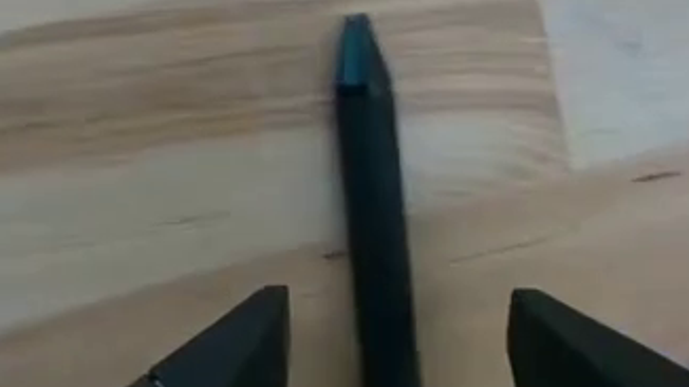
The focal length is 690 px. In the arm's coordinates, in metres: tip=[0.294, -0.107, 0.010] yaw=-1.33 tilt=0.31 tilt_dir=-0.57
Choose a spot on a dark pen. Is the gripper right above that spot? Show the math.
Dark pen: at (375, 212)
Spot straight below the gripper: (388, 306)
Gap right in the image ≈ -0.002 m
Gap up in the image ≈ 0.016 m
Image right, in the arm's axes = (cos(yaw), sin(yaw)) = (cos(-1.33), sin(-1.33)) = (0.238, -0.971)
Image up, in the arm's axes = (-sin(yaw), cos(yaw)) = (0.971, 0.238)
Move = gap right × image right + gap up × image up = -0.002 × (0.238, -0.971) + 0.016 × (0.971, 0.238) = (0.015, 0.006) m
Goal = tip + move = (0.294, -0.107) + (0.015, 0.006) = (0.309, -0.101) m
Length of the move = √(0.015² + 0.006²) = 0.016 m
Lined up (within 0.02 m)? 0.016 < 0.02, so yes
